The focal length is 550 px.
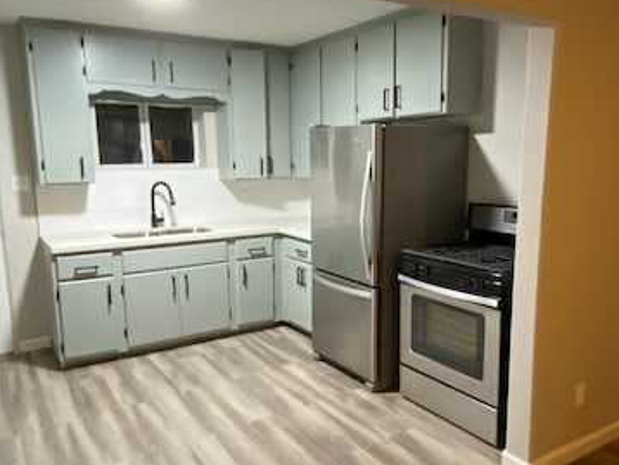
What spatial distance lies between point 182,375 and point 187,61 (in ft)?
7.91

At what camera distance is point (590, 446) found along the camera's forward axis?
2634 mm

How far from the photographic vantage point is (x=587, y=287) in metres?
2.46

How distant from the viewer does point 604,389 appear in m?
2.66

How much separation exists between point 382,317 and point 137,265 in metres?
1.85

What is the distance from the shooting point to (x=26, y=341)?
4340 mm

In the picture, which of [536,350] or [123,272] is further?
[123,272]

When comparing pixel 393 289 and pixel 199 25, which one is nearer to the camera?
pixel 393 289

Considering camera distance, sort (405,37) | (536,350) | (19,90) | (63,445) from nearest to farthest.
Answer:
1. (536,350)
2. (63,445)
3. (405,37)
4. (19,90)

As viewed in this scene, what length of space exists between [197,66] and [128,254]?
1.60 meters

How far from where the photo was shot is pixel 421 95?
3.40 meters

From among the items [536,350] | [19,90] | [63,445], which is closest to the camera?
[536,350]

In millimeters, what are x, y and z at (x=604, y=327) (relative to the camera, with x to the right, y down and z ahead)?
(1453, 469, 2577)

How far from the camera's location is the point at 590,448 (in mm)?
2634

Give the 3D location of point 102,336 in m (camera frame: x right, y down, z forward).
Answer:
(-1.47, 0.75, 3.98)

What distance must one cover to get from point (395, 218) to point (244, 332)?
1.94m

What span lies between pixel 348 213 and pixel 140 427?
5.68 feet

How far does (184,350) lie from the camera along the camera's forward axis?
4.27m

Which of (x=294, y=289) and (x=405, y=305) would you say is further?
(x=294, y=289)

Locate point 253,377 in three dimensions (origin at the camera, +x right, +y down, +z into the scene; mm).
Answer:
(-372, 986, 3686)

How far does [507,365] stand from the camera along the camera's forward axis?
257cm

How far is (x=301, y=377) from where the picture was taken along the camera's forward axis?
3667 millimetres

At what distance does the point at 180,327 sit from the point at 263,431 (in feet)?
5.06
